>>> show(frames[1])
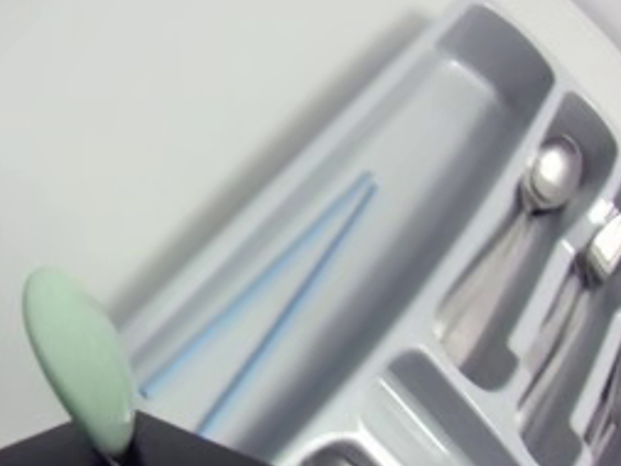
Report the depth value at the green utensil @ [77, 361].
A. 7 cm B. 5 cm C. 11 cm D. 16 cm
A. 7 cm
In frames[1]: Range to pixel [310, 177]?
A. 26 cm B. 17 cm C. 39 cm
A. 26 cm
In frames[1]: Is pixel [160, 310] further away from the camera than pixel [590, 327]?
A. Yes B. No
B. No
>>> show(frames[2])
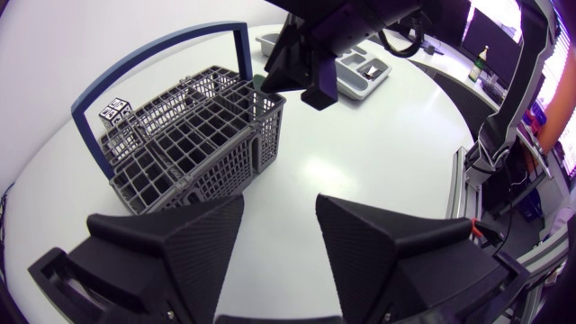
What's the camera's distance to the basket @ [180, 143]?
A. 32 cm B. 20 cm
B. 20 cm
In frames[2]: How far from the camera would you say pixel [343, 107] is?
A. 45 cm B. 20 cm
A. 45 cm
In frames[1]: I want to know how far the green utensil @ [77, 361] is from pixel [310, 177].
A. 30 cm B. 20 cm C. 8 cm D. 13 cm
B. 20 cm
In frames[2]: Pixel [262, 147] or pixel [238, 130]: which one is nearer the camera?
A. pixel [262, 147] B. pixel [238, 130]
B. pixel [238, 130]
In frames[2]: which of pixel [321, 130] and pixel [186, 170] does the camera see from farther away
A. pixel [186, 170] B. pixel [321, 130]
B. pixel [321, 130]
